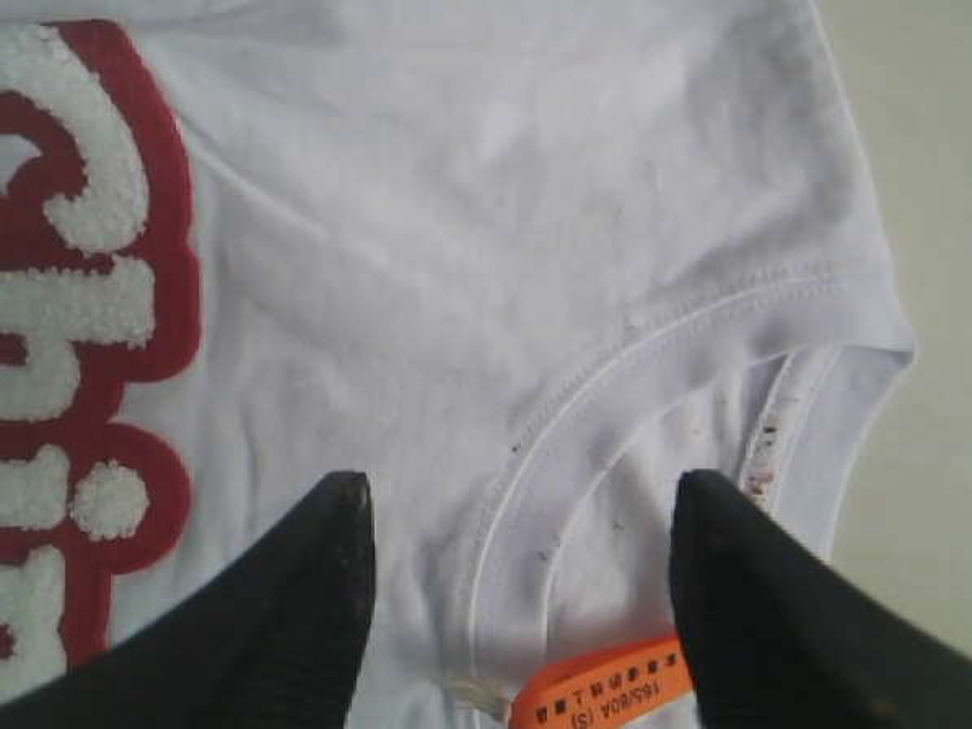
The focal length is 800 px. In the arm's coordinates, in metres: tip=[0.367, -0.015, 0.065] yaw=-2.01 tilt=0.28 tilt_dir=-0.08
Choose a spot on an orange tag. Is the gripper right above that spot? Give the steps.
Orange tag: pixel (603, 689)
Where the gripper would land: (550, 416)
Gap right in the image ≈ 0.013 m
Gap up in the image ≈ -0.059 m
Image right, in the arm's axes = (cos(yaw), sin(yaw)) = (cos(-2.01), sin(-2.01)) = (-0.425, -0.905)
Image up, in the arm's axes = (-sin(yaw), cos(yaw)) = (0.905, -0.425)
Move = gap right * image right + gap up * image up = 0.013 * (-0.425, -0.905) + (-0.059) * (0.905, -0.425) = (-0.059, 0.013) m
Goal = tip + move = (0.367, -0.015) + (-0.059, 0.013) = (0.308, -0.002) m
Length of the move = sqrt((-0.059)^2 + 0.013^2) = 0.060 m
Lined up (within 0.02 m)? 0.060 >= 0.02, so no
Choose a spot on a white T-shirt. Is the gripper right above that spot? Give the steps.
White T-shirt: pixel (538, 236)
Where the gripper would land: (550, 416)
Gap right in the image ≈ -0.005 m
Gap up in the image ≈ 0.043 m
Image right, in the arm's axes = (cos(yaw), sin(yaw)) = (cos(-2.01), sin(-2.01)) = (-0.425, -0.905)
Image up, in the arm's axes = (-sin(yaw), cos(yaw)) = (0.905, -0.425)
Move = gap right * image right + gap up * image up = -0.005 * (-0.425, -0.905) + 0.043 * (0.905, -0.425) = (0.041, -0.014) m
Goal = tip + move = (0.367, -0.015) + (0.041, -0.014) = (0.408, -0.029) m
Length of the move = sqrt(0.041^2 + (-0.014)^2) = 0.043 m
Lined up (within 0.02 m)? 0.043 >= 0.02, so no
